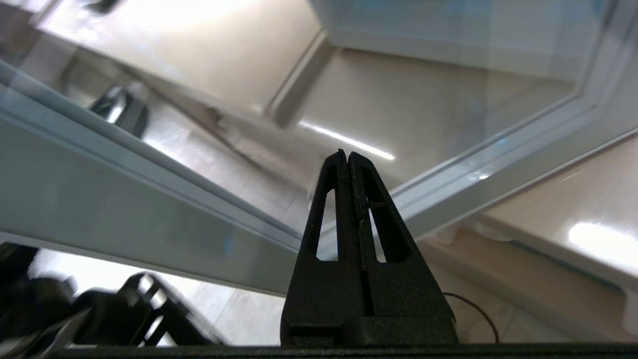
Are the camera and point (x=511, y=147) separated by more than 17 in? No
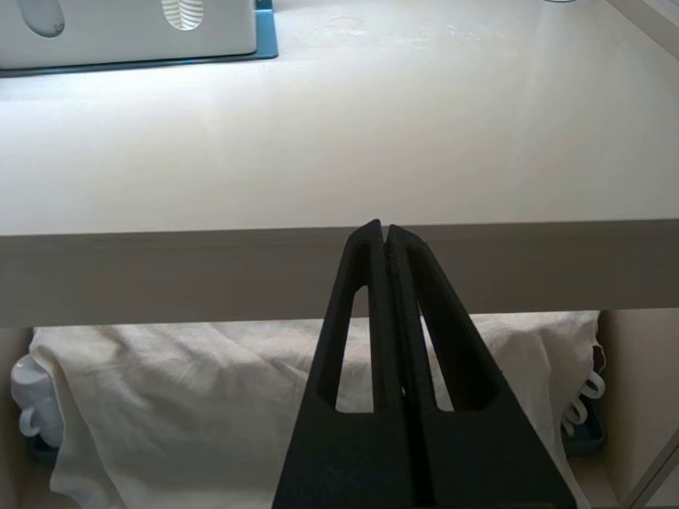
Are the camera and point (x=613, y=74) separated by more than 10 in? Yes
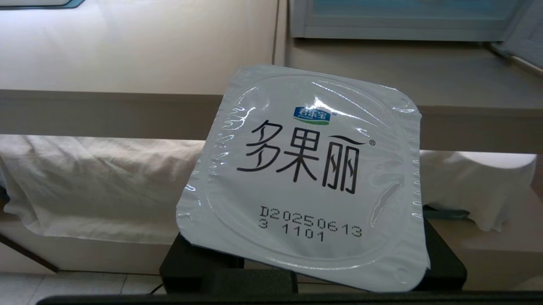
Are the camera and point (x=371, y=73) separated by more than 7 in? Yes
